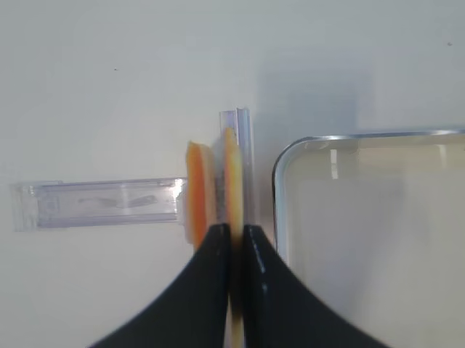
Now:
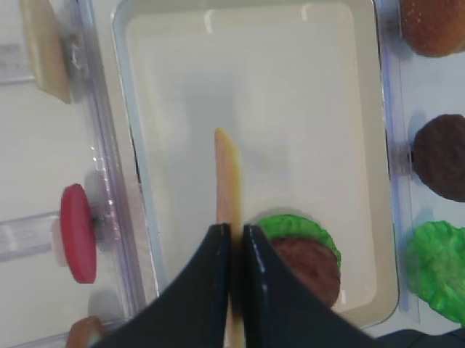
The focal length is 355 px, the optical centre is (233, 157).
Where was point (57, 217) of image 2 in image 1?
out of view
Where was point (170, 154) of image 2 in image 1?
hidden
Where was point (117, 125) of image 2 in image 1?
hidden
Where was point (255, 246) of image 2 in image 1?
on the gripper
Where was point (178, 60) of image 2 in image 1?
[341, 206]
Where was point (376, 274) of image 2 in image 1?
out of view
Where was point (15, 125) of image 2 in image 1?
[159, 263]
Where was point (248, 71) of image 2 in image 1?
[431, 226]
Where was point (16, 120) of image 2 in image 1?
[160, 259]
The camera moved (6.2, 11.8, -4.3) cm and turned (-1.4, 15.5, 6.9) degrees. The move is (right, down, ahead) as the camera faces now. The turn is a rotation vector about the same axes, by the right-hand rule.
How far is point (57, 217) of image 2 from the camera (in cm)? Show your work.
In image 1: out of view, so can't triangulate
Depth ≈ 31.9 cm
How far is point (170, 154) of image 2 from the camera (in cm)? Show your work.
In image 1: hidden, so can't triangulate
Depth ≈ 34.1 cm
